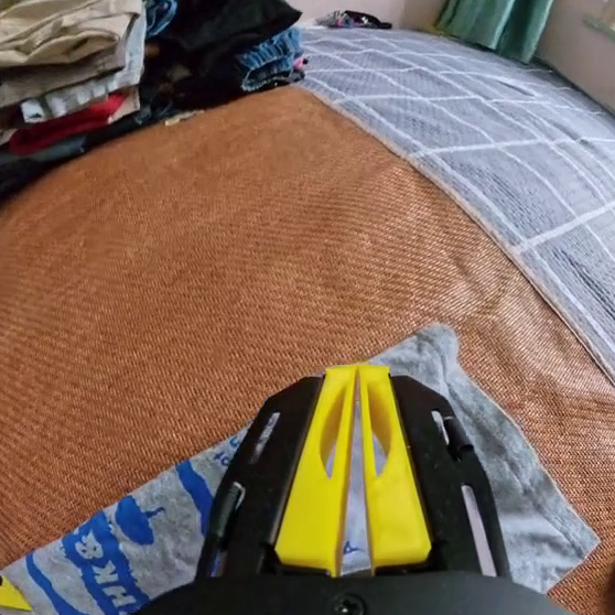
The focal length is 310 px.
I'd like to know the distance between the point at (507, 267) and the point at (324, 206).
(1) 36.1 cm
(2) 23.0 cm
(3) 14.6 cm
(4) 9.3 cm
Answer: 2
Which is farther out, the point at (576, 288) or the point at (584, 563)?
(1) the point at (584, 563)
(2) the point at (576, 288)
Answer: 2
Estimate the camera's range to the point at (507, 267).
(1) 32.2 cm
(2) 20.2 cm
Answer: 1
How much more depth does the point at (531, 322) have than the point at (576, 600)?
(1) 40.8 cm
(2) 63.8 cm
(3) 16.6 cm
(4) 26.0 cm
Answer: 3
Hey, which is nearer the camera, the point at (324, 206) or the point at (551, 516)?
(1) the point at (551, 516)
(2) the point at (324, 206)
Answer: 1
